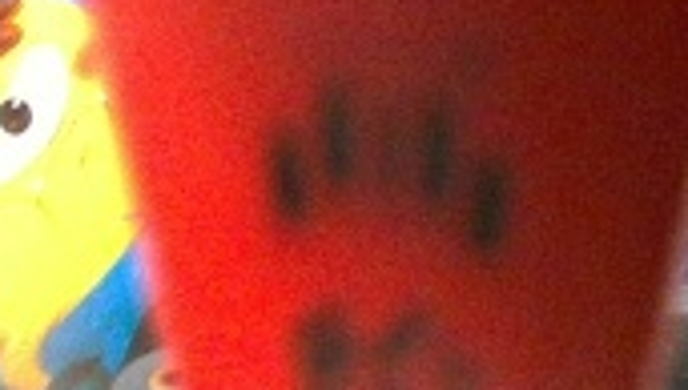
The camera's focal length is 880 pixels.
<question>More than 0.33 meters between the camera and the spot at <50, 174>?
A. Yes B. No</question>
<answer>B. No</answer>
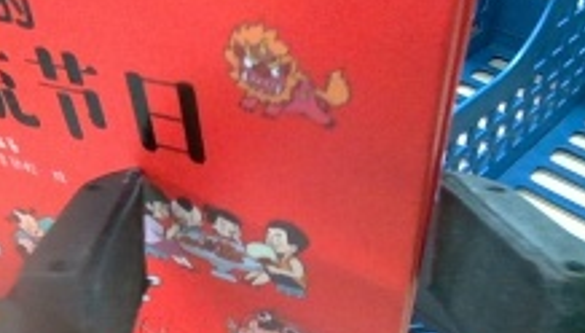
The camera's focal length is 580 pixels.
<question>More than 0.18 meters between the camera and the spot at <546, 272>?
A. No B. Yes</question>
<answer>A. No</answer>
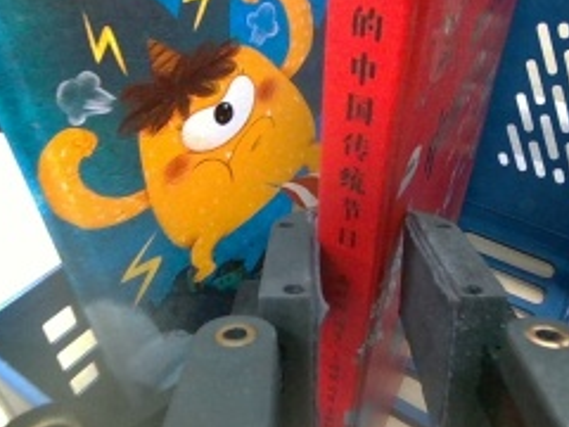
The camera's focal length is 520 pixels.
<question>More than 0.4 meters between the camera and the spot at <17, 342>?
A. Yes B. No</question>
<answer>B. No</answer>
